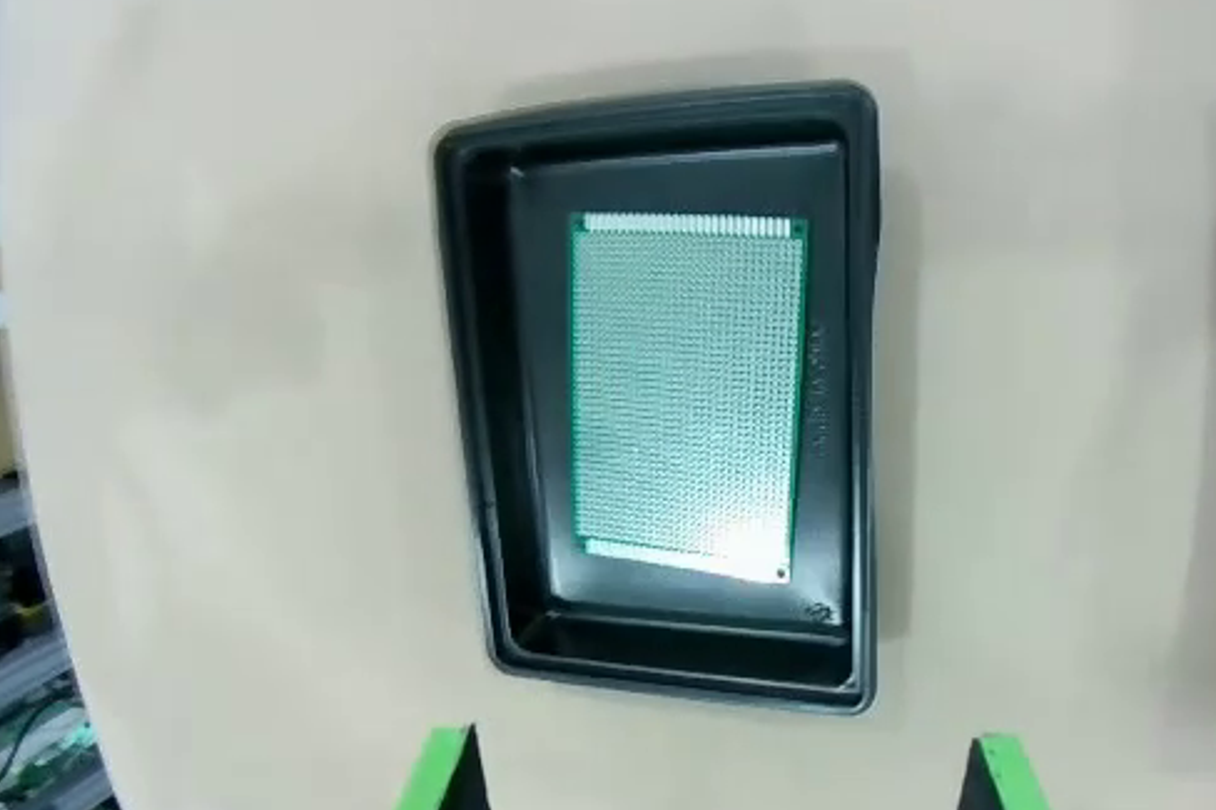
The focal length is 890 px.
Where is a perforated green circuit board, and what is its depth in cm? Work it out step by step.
Location: (686, 382)
Edge pixels: (679, 567), (690, 215)
Span in the image = √((690 − 679)² + (567 − 215)²) = 352 px
Actual span ≈ 12.0 cm
Distance = focal length × actual span / span in the image = 890 × 12.0 / 352 = 30.3 cm
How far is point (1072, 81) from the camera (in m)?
0.231
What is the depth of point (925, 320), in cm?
26.6
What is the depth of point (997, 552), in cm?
28.0
